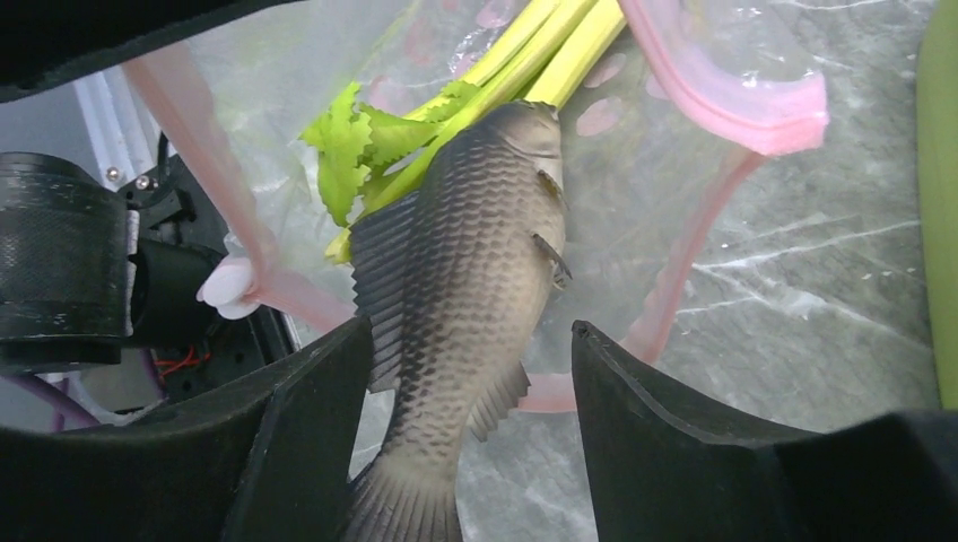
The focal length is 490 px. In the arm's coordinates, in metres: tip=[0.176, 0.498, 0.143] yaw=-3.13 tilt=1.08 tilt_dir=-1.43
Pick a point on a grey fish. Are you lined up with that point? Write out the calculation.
Grey fish: at (460, 268)
Spot straight below the gripper: (473, 331)
Offset right in the image ~ -0.005 m
Offset up in the image ~ 0.020 m
Image right, in the arm's axes = (cos(yaw), sin(yaw)) = (cos(-3.13), sin(-3.13)) = (-1.000, -0.012)
Image up, in the arm's axes = (-sin(yaw), cos(yaw)) = (0.012, -1.000)
Move = offset right * image right + offset up * image up = -0.005 * (-1.000, -0.012) + 0.020 * (0.012, -1.000) = (0.005, -0.020) m
Target = tip + move = (0.176, 0.498) + (0.005, -0.020) = (0.181, 0.478) m
Distance to move = sqrt(0.005**2 + (-0.020)**2) = 0.021 m
Lined up (within 0.02 m)? 0.021 >= 0.02, so no
